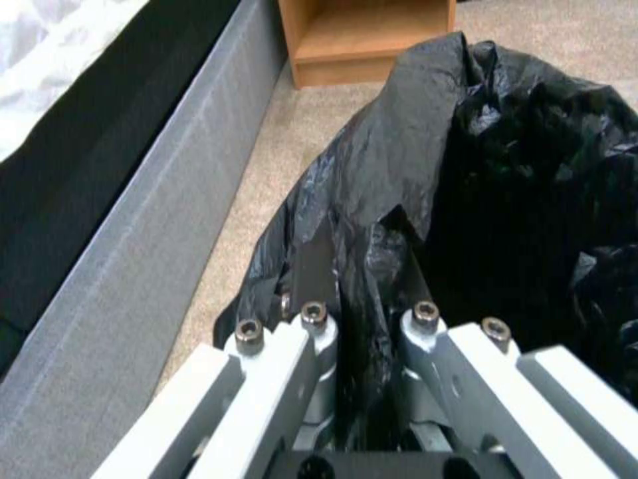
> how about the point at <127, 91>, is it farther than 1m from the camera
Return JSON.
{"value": false}
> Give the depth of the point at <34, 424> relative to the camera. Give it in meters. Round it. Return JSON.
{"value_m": 0.34}
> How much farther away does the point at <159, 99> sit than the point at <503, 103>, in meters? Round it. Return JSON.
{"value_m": 0.38}
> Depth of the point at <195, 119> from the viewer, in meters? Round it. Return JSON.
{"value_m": 0.56}
